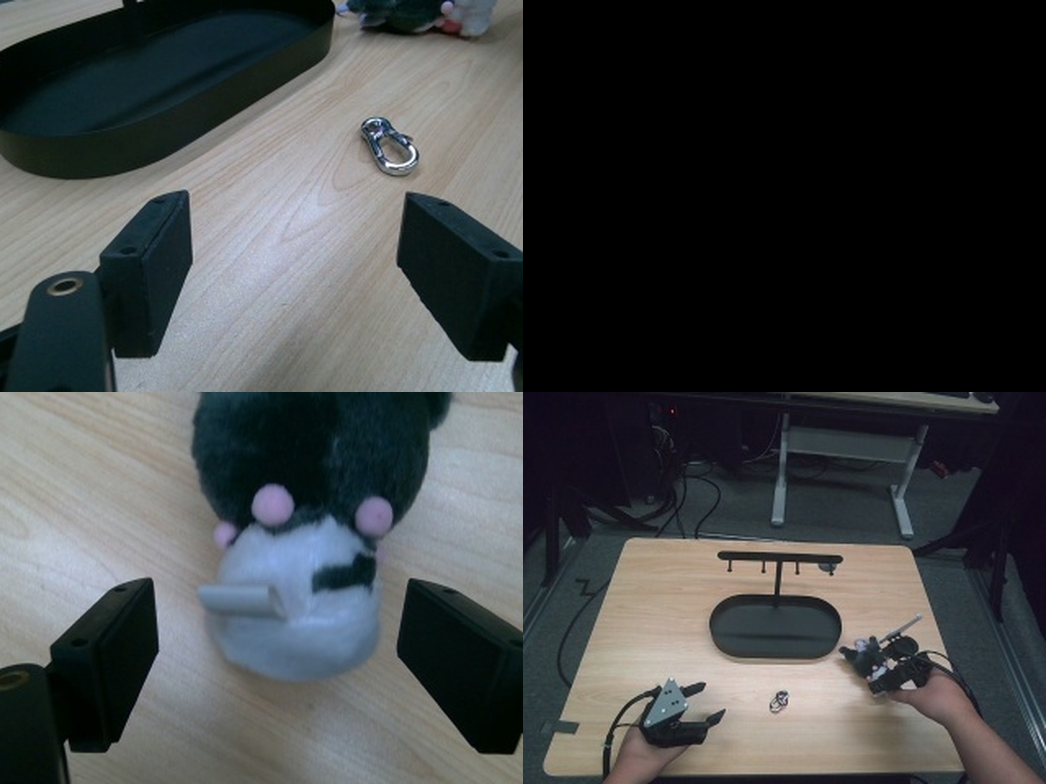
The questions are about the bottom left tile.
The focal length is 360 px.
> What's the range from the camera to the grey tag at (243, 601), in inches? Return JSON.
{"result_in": 3}
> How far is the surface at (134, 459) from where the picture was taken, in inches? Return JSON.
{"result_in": 5}
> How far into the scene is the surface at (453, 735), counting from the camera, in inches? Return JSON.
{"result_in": 6}
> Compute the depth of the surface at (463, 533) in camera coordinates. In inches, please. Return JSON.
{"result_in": 5}
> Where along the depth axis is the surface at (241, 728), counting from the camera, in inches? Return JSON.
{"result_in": 6}
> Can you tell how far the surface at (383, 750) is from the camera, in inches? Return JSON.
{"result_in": 6}
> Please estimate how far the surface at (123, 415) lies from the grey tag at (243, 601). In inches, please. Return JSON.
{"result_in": 4}
